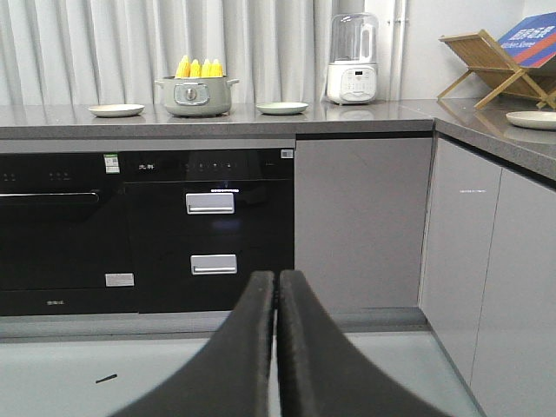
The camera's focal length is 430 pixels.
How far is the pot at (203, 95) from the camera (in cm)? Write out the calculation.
Physical size ~ 23.1 cm
Edges: (164, 96), (230, 95)
Apparent size = sqrt((230 - 164)**2 + (96 - 95)**2) = 66 px
Depth = focal length * physical size / apparent size = 430 * 23.1 / 66 = 150.5 cm
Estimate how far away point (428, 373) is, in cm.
146.1
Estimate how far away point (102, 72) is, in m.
1.958
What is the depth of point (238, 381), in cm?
6.7
